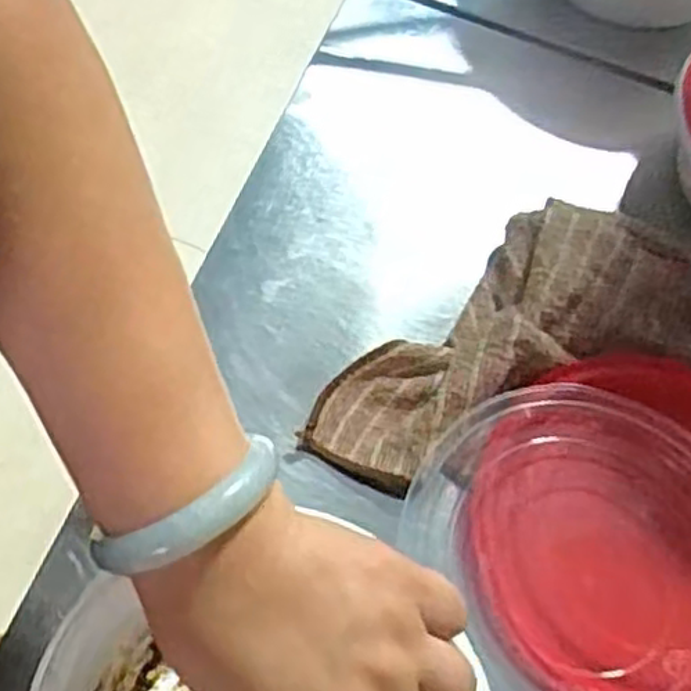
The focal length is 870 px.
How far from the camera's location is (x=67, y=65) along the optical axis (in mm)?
251

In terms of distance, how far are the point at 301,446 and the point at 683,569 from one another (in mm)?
181

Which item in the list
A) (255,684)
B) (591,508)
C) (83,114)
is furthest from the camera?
(591,508)

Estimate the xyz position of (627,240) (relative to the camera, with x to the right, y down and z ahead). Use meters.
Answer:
(0.145, -0.056, 0.461)

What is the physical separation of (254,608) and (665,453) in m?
0.23

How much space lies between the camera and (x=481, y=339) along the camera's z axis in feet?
1.42

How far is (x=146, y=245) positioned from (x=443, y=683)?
18.5 centimetres

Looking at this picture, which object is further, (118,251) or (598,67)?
(598,67)

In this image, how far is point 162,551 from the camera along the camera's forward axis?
0.27m

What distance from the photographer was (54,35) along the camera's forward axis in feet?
0.81

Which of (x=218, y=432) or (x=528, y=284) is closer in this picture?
(x=218, y=432)

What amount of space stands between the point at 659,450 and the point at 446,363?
106mm

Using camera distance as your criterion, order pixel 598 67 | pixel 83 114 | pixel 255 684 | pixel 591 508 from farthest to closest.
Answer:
pixel 598 67 → pixel 591 508 → pixel 255 684 → pixel 83 114

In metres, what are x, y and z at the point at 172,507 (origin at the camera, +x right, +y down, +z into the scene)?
(-0.054, 0.049, 0.269)

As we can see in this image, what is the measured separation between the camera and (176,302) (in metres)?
0.27

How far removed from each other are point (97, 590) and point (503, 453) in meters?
0.19

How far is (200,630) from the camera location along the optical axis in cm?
28.9

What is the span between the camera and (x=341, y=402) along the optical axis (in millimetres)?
434

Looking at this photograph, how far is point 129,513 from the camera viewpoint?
0.27 meters

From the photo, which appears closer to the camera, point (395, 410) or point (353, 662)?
point (353, 662)

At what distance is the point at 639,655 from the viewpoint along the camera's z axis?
40.3cm

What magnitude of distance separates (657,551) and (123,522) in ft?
0.85

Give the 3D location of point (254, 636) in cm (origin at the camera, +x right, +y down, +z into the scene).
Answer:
(-3.0, 9.2, 28.6)
